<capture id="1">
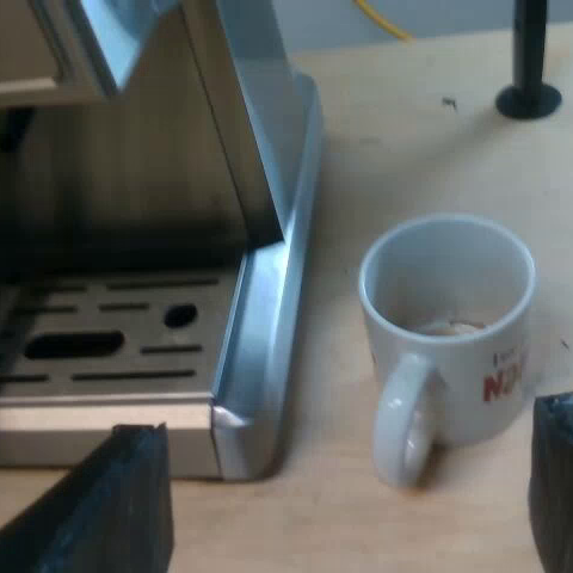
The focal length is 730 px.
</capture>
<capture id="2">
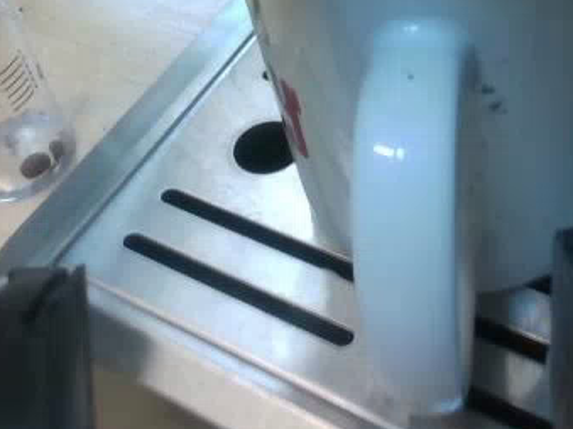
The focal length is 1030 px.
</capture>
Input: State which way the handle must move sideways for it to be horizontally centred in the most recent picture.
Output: left
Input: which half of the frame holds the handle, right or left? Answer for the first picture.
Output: right
